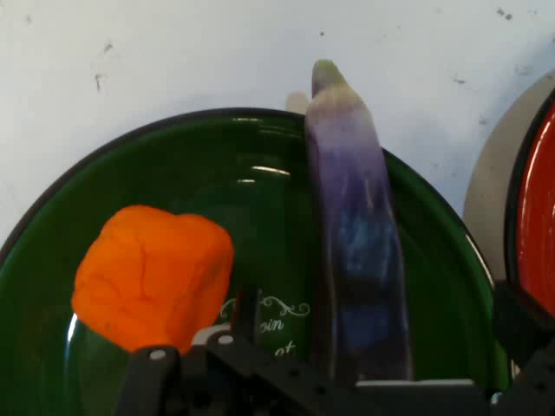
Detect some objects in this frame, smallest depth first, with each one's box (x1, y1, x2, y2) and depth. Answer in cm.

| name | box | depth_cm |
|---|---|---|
| orange clay block | [72, 206, 234, 353] | 19.5 |
| purple eggplant | [305, 61, 412, 386] | 20.0 |
| red plate | [506, 92, 555, 315] | 23.3 |
| green plate | [0, 109, 509, 416] | 25.2 |

